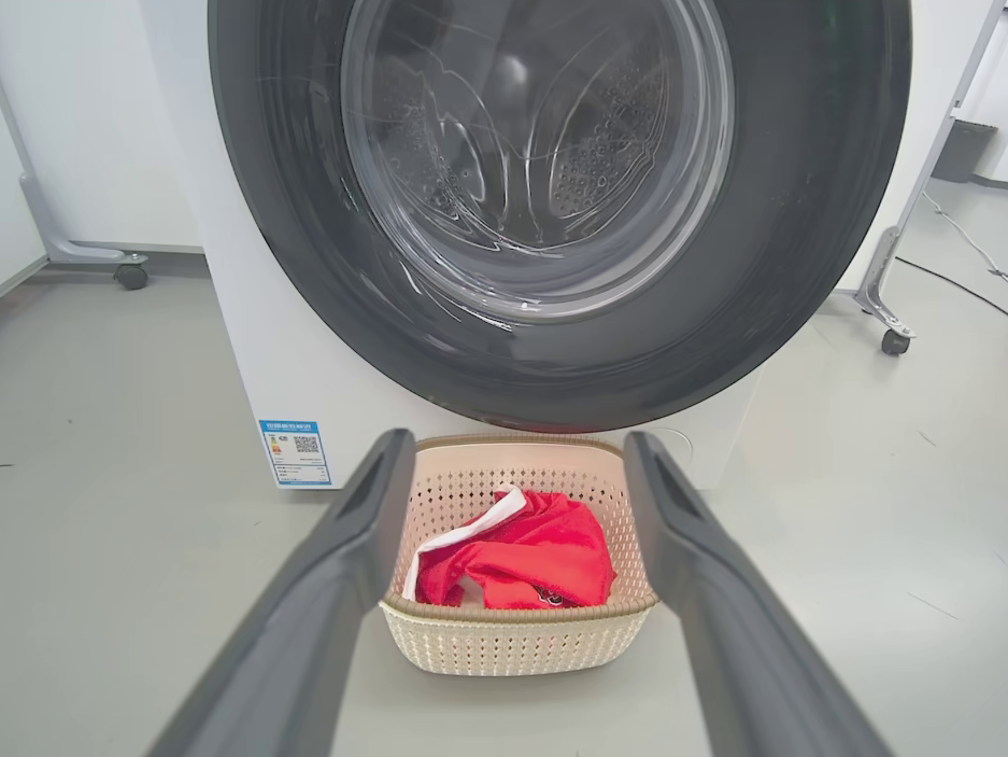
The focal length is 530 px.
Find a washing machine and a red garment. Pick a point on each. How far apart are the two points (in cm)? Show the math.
Washing machine: at (535, 179), depth ≈ 50.1 cm
Red garment: at (540, 566), depth ≈ 51.7 cm
Offset across the image ≈ 37.5 cm
Depth offset = 51.7 - 50.1 = 1.6 cm
Distance = sqrt(offset across the image^2 + depth offset^2) = sqrt(37.5^2 + 1.6^2) = 37.5 cm
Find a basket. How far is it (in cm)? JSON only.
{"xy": [458, 640], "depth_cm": 43.7}
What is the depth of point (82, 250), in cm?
104.6
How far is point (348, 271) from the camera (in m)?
0.484
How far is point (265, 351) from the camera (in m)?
0.562
